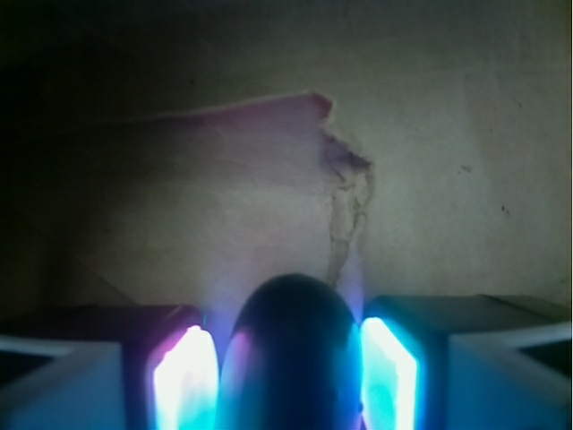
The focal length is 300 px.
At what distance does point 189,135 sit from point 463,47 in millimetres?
74

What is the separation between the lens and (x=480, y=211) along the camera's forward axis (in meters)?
0.069

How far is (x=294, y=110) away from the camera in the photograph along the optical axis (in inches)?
2.87

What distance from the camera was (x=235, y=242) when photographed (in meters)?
0.071

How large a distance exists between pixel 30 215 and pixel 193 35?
0.063 metres

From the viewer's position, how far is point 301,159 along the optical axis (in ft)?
0.237

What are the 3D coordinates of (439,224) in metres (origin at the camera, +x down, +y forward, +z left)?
(0.001, 0.068, -0.039)

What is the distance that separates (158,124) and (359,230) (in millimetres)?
56

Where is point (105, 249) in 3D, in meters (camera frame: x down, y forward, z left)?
(0.007, 0.071, 0.041)

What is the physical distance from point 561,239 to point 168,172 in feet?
0.327

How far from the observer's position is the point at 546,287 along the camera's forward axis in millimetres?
65

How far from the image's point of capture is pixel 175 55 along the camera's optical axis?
0.073m

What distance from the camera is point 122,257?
0.071 m

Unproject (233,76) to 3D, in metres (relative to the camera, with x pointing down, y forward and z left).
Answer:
(-0.036, 0.073, 0.010)

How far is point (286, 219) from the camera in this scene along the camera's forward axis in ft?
0.233

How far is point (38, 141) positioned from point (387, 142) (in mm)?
90

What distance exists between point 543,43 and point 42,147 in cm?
14.0

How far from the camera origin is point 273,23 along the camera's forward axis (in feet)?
0.228
